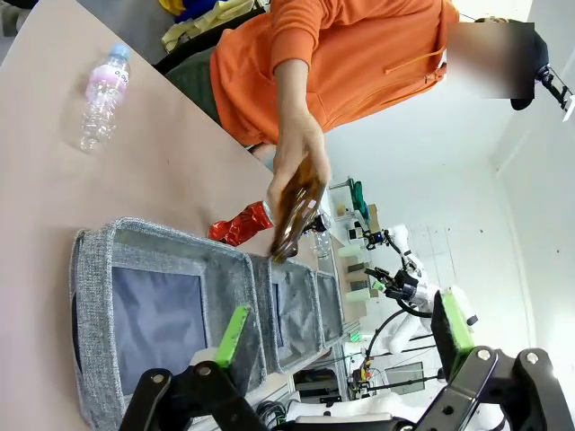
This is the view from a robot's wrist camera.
Find which of the spot at pixel column 399, row 128 and the spot at pixel column 33, row 123 lies farther from the camera. Probably the spot at pixel column 399, row 128.
Length of the straight line joining the spot at pixel column 33, row 123 and the spot at pixel column 399, row 128? About 2.97 m, straight-line.
Is the gap between the camera and the spot at pixel column 471, row 228 smaller than 4.2 m? yes
Can you tell if the spot at pixel column 440, row 175 is more than 1.7 m away from the camera? yes
the depth at the spot at pixel column 564, row 274? Roughly 2.12 m from the viewpoint.
From the camera's point of view, which is nearer: the spot at pixel column 469, row 181 or the spot at pixel column 179, row 253? Pretty sure it's the spot at pixel column 179, row 253.
